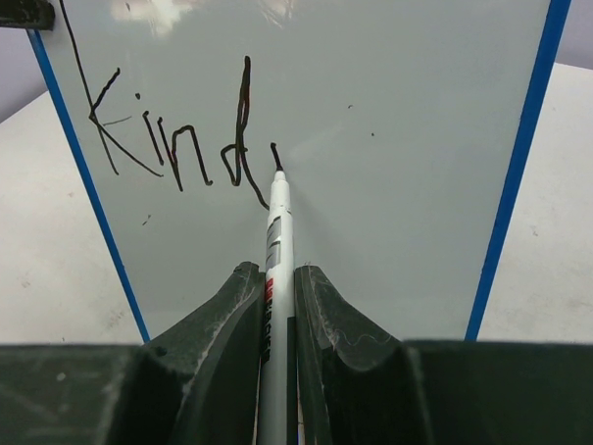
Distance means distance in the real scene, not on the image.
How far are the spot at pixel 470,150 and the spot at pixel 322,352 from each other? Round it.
0.13m
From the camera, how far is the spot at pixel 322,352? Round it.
0.07m
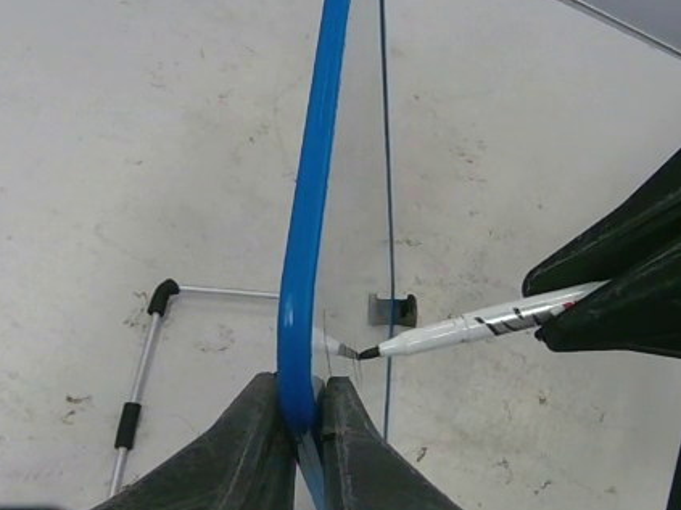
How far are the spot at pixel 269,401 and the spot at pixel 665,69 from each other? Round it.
0.69m
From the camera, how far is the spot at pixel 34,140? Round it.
0.50m
